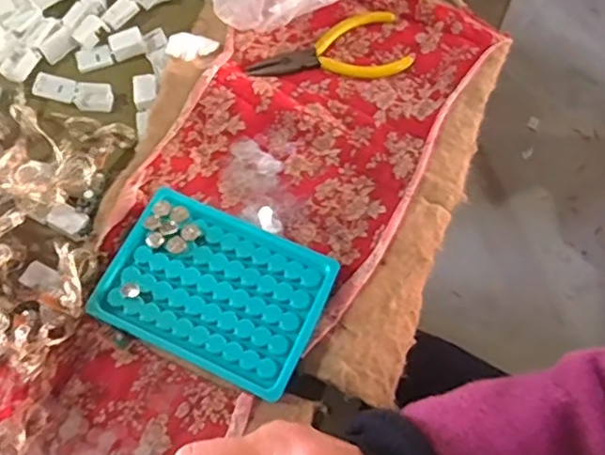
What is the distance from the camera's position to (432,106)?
464 mm

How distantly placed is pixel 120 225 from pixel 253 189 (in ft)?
0.307

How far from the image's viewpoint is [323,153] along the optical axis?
0.452 m

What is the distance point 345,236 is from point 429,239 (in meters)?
0.058

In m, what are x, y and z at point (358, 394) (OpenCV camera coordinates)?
(0.035, 0.103, 0.383)

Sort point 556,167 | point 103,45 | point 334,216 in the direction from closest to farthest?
point 334,216
point 103,45
point 556,167

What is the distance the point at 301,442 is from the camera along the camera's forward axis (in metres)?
0.285

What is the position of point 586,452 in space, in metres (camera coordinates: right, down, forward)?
(0.149, 0.118, 0.324)

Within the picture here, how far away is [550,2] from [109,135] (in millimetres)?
1274

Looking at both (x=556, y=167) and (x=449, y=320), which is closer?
(x=449, y=320)

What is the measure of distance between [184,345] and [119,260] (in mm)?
70

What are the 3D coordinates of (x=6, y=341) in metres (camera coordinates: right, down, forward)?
(-0.171, 0.066, 0.357)

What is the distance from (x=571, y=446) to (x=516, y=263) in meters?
0.868

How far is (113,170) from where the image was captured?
45.1 cm

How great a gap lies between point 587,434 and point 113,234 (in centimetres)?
30.8

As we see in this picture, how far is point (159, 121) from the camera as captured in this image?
0.444 metres

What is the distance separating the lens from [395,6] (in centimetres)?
50.3

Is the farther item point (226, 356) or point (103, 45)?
point (103, 45)

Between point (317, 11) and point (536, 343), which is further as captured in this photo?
point (536, 343)

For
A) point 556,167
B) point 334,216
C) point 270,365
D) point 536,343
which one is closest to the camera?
point 270,365

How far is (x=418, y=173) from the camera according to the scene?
442 mm

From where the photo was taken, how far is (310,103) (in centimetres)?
46.3

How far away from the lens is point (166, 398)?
38.1 cm
